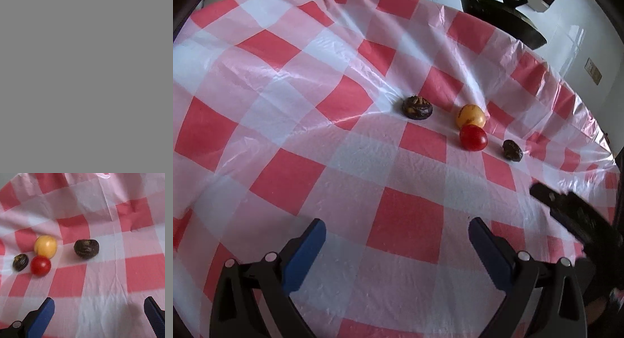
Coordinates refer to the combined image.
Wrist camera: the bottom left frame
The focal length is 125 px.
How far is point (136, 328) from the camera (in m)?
0.110
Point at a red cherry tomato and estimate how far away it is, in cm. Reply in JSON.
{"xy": [40, 265], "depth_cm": 18.5}
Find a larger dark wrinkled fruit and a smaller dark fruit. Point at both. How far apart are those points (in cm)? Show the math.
Larger dark wrinkled fruit: at (86, 249), depth ~ 17.6 cm
Smaller dark fruit: at (20, 262), depth ~ 22.9 cm
Offset in the image plane ~ 15.1 cm
Depth offset = 22.9 - 17.6 = 5.3 cm
Distance = sqrt(offset in the image plane**2 + depth offset**2) = sqrt(15.1**2 + 5.3**2) = 16.0 cm
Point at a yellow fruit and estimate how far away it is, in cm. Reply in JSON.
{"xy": [45, 246], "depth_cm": 20.2}
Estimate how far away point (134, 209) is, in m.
0.189
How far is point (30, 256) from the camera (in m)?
0.244
